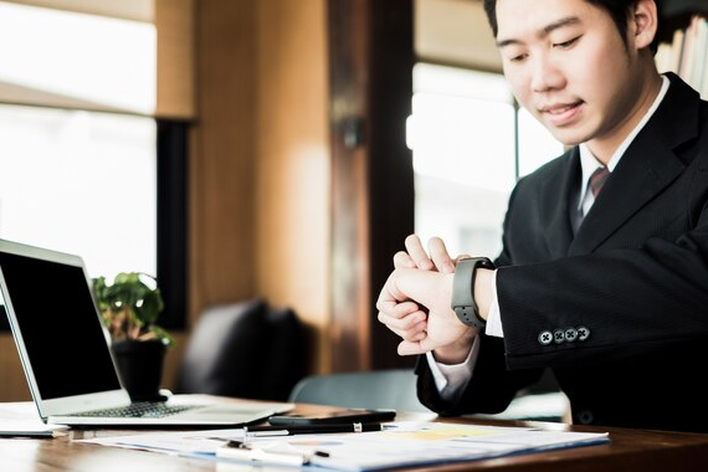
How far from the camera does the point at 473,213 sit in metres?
6.18

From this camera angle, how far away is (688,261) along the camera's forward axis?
3.83 feet

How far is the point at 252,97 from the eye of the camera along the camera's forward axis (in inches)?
180

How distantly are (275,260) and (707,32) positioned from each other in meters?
2.49

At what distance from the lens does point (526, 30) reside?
148 cm

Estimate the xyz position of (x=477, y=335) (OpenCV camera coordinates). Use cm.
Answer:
(19, 15, 144)

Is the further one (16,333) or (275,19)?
(275,19)

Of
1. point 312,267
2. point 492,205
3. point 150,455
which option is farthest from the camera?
point 492,205

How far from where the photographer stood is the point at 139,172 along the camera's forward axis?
4379mm

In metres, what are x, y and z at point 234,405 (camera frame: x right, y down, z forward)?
(-0.23, 0.33, 1.80)

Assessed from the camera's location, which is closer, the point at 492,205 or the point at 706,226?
the point at 706,226

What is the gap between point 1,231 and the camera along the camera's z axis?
13.1 feet

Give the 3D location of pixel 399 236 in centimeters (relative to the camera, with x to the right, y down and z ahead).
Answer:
(18, 0, 373)

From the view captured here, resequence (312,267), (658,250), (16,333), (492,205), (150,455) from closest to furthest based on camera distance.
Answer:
(150,455), (658,250), (16,333), (312,267), (492,205)

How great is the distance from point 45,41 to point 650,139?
3.29 metres

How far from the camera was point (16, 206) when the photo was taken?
159 inches

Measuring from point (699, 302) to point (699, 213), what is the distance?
0.27m

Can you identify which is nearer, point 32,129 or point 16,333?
point 16,333

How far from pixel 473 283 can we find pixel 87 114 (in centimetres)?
334

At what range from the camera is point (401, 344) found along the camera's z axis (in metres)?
1.38

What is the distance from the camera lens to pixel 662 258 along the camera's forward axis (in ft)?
3.86

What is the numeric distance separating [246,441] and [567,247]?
30.1 inches

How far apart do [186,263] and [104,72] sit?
0.95 metres
